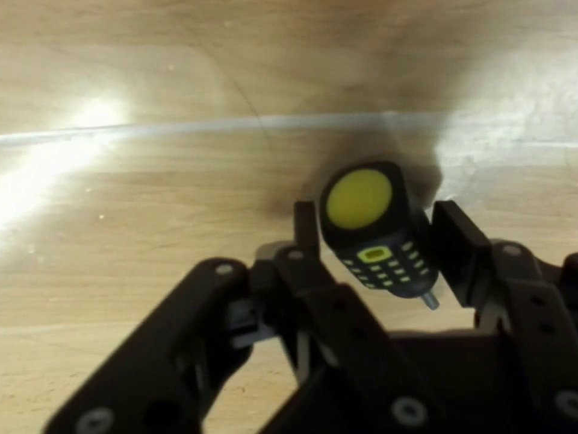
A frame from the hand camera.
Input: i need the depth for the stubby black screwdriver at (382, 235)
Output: 13.2 centimetres
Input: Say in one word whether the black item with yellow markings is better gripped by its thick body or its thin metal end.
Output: Body
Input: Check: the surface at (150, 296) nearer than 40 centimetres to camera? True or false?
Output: true
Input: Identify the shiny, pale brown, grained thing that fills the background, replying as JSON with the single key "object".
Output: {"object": "wooden surface"}
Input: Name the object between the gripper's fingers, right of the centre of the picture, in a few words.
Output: a stubby screwdriver
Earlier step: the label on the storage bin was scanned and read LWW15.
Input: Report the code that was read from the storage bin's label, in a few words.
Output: LWW15
